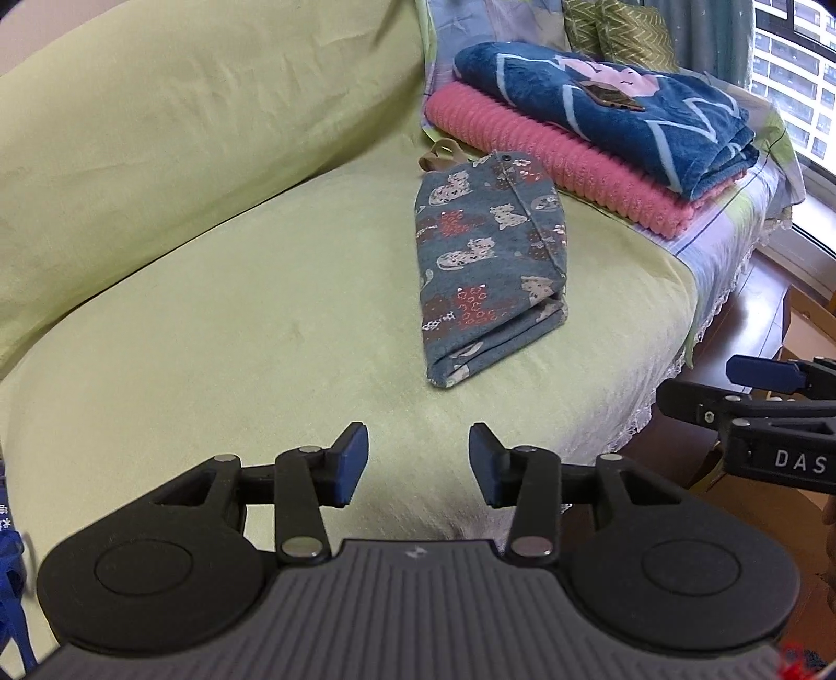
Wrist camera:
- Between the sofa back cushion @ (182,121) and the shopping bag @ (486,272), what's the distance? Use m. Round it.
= 0.49
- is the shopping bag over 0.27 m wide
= No
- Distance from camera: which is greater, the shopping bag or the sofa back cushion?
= sofa back cushion
